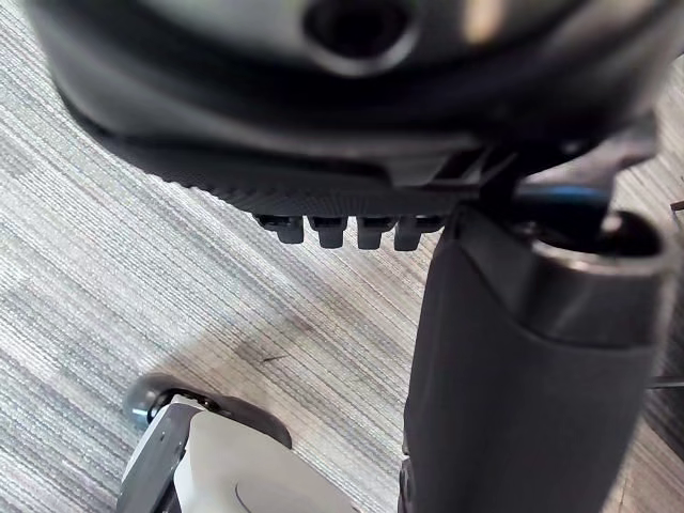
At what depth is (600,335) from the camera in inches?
1.65

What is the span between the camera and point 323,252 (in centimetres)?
48.6

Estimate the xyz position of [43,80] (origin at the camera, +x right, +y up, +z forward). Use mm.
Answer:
(-409, 253, 409)

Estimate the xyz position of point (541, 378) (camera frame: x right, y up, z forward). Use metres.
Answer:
(0.027, -0.015, 0.045)

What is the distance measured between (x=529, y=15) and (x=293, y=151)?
37mm

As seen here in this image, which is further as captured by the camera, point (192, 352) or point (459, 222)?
point (192, 352)

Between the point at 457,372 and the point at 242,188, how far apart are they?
56 mm

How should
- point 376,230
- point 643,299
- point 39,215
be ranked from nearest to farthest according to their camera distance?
1. point 643,299
2. point 376,230
3. point 39,215

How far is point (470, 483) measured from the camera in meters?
0.056

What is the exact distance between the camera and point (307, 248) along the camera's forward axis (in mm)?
478

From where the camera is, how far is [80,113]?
5.1 cm

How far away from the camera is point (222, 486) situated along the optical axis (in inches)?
5.42

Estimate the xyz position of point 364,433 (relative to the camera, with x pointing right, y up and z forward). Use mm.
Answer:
(15, -223, 442)

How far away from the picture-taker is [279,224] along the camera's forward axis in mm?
115

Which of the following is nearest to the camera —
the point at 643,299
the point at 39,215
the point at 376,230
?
the point at 643,299

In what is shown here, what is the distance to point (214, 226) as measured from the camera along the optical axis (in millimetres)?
440

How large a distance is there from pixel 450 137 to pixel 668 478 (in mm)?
957

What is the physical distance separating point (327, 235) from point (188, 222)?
0.367m

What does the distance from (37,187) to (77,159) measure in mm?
55

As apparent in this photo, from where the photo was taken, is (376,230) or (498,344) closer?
(498,344)

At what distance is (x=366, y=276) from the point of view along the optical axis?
1.644 ft

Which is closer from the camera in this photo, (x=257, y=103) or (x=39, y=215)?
(x=257, y=103)

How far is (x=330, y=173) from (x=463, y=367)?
0.042 meters
